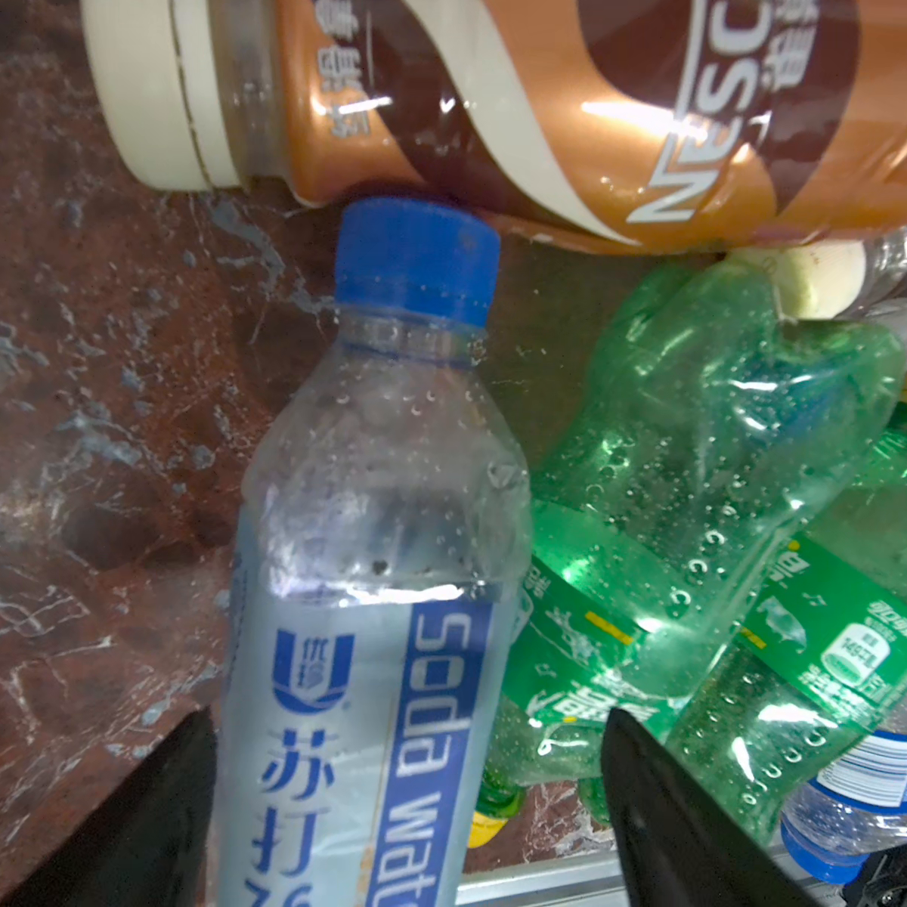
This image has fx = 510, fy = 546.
**To reach the green bottle at pixel (x=860, y=612), does the blue-labelled bottle at pixel (x=382, y=558) need to go left or right, judging by the image? Format: JSON**
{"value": "right"}

**If someone dragged the blue-labelled bottle at pixel (x=382, y=558) to the green bottle at pixel (x=860, y=612), would that drag bring the object closer to the camera or farther from it? Format: JSON**
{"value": "farther"}

